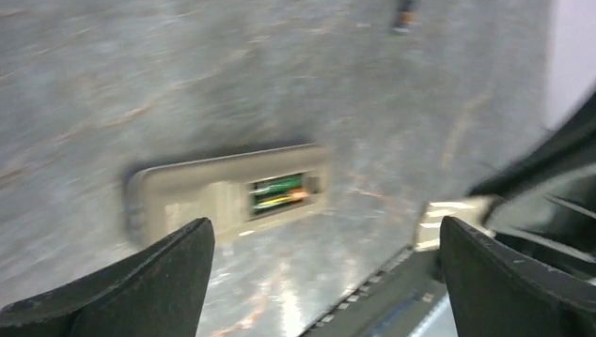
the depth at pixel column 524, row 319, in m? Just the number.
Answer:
0.080
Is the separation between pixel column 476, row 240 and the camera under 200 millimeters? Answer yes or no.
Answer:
yes
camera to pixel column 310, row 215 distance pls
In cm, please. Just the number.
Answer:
30.8
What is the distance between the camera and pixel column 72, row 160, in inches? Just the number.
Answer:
7.6
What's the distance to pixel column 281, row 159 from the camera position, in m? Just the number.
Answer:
0.255
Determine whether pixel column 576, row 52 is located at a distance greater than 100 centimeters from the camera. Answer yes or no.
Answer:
no
